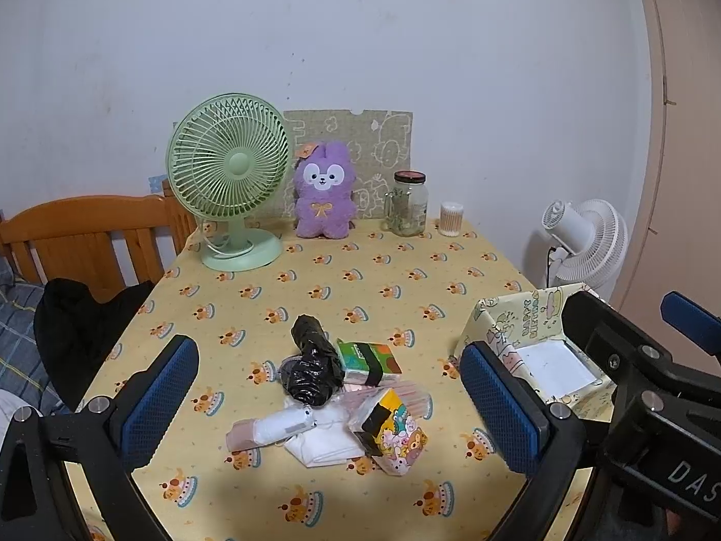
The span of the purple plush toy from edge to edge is 122 millimeters.
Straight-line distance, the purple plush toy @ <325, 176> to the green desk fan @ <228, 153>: 274 millimeters.
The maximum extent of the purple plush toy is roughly 218 millimeters.
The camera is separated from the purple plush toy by 685 millimeters.
